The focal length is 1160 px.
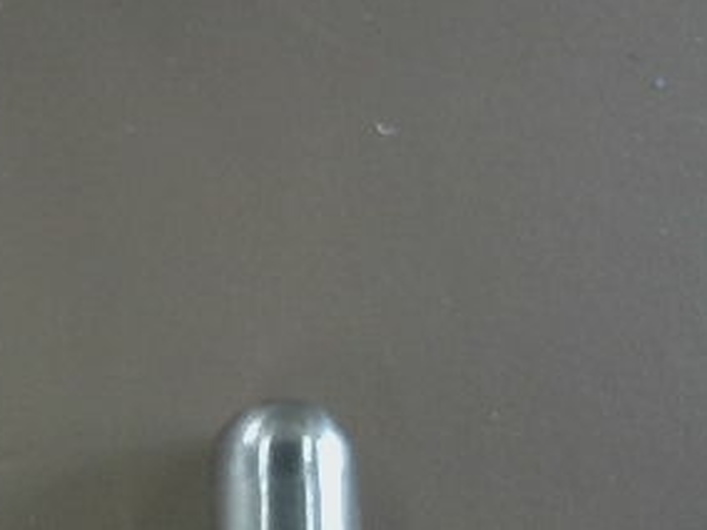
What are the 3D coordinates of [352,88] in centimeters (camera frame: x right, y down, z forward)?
(0.0, -3.1, 21.2)

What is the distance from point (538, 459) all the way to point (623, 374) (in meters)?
0.022

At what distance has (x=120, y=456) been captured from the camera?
19.3 centimetres

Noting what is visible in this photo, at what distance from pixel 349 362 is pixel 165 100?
5.6 centimetres

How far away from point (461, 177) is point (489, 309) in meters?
0.024

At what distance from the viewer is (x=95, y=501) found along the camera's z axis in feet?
0.627

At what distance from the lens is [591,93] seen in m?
0.218

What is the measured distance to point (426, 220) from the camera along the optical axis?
0.210 m

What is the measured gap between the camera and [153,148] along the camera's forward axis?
0.204 m

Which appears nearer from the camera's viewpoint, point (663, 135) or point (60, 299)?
point (60, 299)

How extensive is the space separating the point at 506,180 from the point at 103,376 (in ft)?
0.262

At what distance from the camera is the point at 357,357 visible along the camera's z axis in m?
0.203

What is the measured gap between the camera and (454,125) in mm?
213

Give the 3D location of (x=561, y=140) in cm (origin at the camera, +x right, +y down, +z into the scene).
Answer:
(3.7, -2.2, 21.6)

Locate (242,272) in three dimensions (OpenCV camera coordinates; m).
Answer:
(-0.019, 0.001, 0.203)

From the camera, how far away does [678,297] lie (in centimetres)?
21.5

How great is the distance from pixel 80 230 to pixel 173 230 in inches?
0.63

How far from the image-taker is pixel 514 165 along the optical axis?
0.702 feet

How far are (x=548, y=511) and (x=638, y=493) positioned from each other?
0.016 metres

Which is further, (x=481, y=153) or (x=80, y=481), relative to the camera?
(x=481, y=153)
